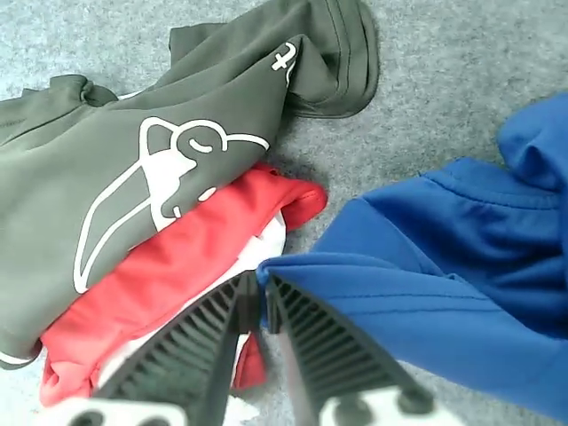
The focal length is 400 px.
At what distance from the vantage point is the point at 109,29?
1.002 feet

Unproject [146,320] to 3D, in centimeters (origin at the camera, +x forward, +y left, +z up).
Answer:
(21.6, 7.3, -5.8)

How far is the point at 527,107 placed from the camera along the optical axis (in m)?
0.206

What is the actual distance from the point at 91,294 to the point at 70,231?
37mm

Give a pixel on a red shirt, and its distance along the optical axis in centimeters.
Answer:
[186,267], 21.4 centimeters

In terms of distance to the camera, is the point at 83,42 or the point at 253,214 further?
the point at 83,42

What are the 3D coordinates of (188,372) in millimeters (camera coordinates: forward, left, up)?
(86, 20, -34)

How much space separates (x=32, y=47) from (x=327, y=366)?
0.356 m

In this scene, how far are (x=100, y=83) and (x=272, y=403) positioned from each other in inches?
10.20

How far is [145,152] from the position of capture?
0.206 metres

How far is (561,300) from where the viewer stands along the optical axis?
0.189 m

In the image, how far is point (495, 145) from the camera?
0.235 meters

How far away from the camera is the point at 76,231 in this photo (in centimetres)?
20.8

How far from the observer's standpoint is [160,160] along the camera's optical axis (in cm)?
20.6

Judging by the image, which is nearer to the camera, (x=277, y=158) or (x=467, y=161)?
(x=467, y=161)

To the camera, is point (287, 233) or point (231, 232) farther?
point (287, 233)

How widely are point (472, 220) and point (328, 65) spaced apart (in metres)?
0.123

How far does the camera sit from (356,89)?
0.798ft

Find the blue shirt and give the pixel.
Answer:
(444, 283)
